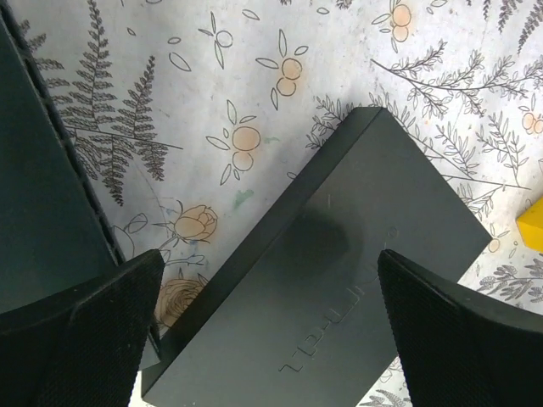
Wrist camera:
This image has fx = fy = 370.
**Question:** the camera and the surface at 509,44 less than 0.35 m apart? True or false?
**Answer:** true

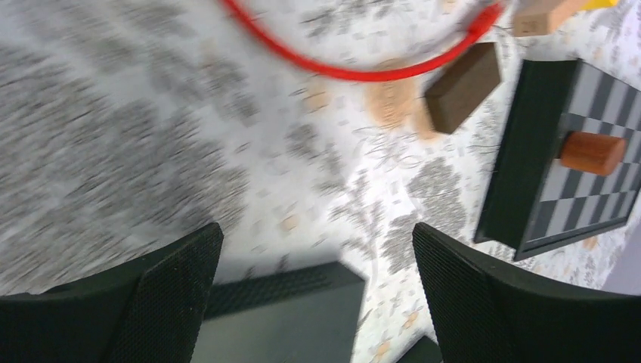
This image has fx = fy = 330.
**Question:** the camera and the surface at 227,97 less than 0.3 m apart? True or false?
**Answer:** true

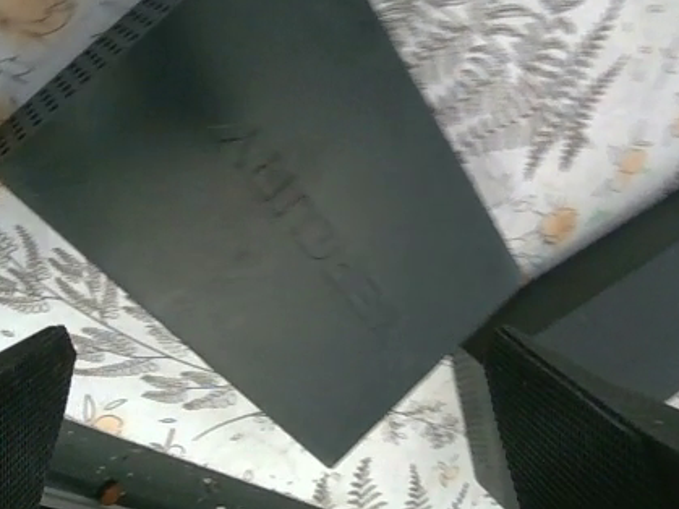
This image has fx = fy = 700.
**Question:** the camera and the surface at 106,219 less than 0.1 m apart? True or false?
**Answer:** false

